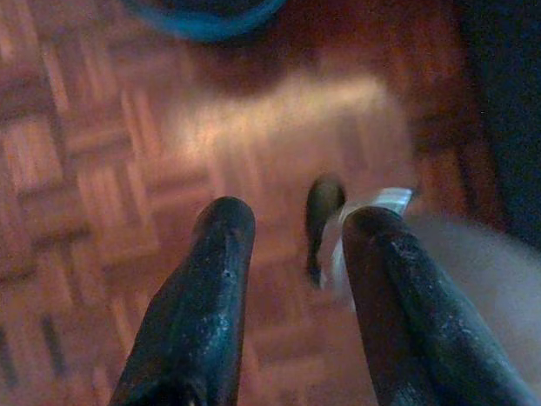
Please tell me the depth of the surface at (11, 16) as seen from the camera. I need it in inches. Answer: 25.8 in
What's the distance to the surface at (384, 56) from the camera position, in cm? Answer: 61.6 cm
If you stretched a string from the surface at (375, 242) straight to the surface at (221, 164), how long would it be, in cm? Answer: 58.4 cm
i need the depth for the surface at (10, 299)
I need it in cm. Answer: 68.9 cm
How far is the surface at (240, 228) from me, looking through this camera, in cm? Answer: 8.4 cm
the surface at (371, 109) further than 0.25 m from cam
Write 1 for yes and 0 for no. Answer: 1
